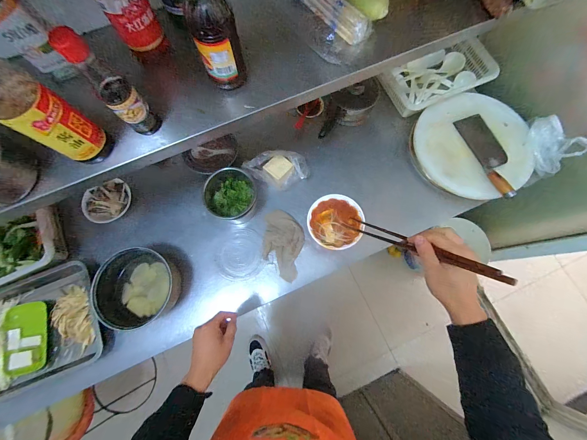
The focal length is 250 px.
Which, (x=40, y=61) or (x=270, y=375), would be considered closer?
(x=40, y=61)

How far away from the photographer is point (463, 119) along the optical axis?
0.830 meters

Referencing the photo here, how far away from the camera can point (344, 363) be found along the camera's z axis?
1.379 meters

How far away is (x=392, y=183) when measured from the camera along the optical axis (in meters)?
0.912

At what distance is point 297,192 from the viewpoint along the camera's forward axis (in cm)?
84.0

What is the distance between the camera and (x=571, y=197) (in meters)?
0.884

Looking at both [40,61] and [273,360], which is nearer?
[40,61]

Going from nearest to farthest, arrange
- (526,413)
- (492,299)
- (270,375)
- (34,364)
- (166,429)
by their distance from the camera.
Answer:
(526,413) → (166,429) → (34,364) → (270,375) → (492,299)

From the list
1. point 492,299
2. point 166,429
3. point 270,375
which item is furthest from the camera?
point 492,299

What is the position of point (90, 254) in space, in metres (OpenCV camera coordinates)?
(-0.615, 0.104, 0.760)

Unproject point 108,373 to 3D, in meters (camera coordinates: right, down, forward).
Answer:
(-0.513, 0.427, 0.696)

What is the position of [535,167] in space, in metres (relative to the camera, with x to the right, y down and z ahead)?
(0.786, -0.170, 0.816)

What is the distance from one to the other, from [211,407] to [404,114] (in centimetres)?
153.0

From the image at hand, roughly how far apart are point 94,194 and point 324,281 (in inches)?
44.89

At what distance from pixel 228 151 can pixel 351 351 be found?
1257 mm

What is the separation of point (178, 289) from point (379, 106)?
0.872 m

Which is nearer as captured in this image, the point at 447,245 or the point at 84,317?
the point at 447,245

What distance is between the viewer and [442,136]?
830 mm

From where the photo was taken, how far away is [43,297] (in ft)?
2.442

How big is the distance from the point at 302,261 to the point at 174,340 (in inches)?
17.42

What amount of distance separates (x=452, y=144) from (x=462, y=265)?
626 mm

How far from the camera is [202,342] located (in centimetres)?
49.4

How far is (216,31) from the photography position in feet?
1.169
